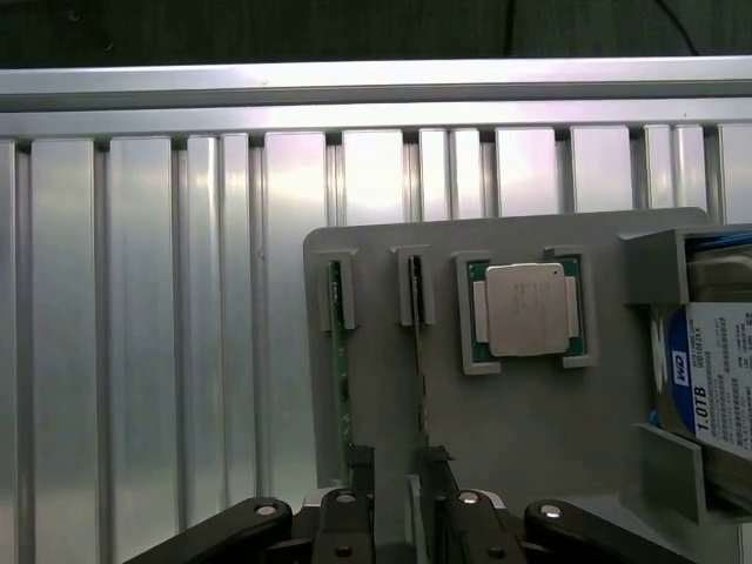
Along the viewing direction, how far away is the square silver processor near (x=525, y=294)? Tell me briefly.

Maybe 21.6 cm.

Let's figure out how wide the square silver processor near (x=525, y=294) is. Answer in a sentence.

I'd put it at 3.7 cm.

